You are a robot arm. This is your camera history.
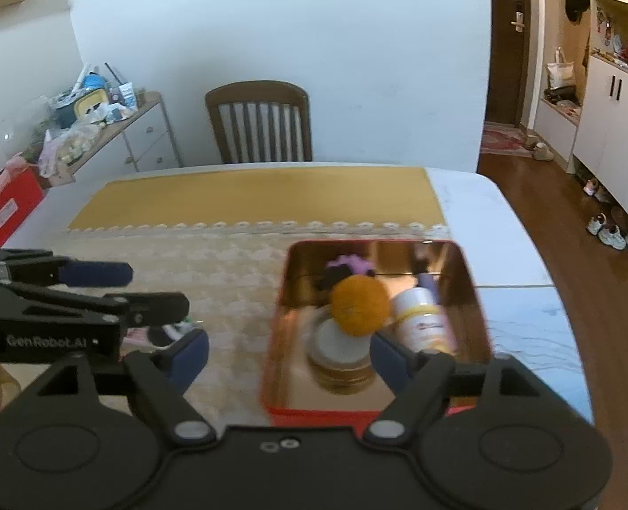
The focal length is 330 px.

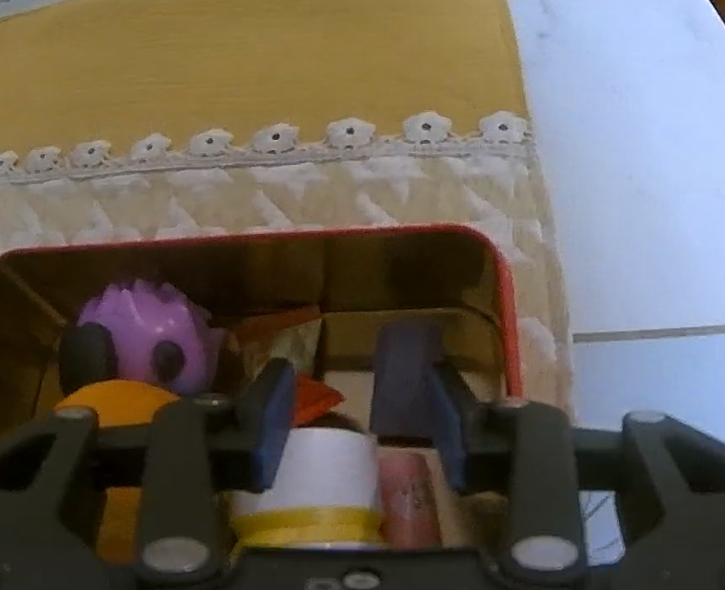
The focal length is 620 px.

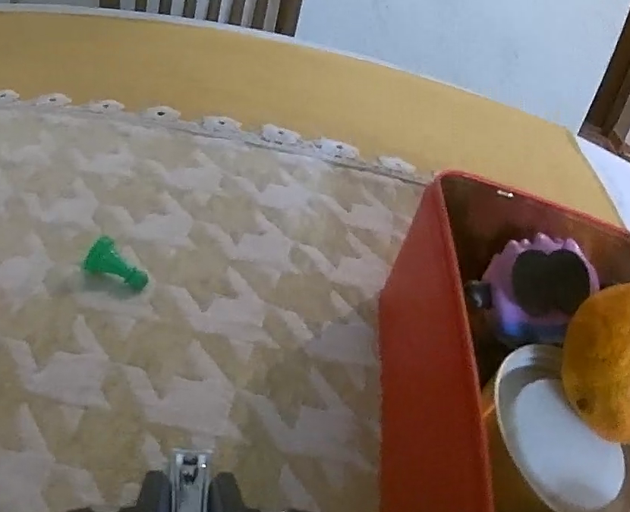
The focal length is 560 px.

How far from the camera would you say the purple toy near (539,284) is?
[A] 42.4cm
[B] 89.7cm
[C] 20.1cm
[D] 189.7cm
C
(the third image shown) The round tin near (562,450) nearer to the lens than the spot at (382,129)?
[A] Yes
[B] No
A
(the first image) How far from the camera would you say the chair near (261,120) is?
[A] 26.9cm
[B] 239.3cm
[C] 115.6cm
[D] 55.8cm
C
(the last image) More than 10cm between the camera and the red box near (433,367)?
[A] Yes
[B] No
A
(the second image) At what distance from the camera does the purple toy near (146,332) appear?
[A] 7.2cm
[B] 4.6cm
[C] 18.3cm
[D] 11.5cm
C
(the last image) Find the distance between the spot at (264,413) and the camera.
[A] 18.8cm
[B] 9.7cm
A
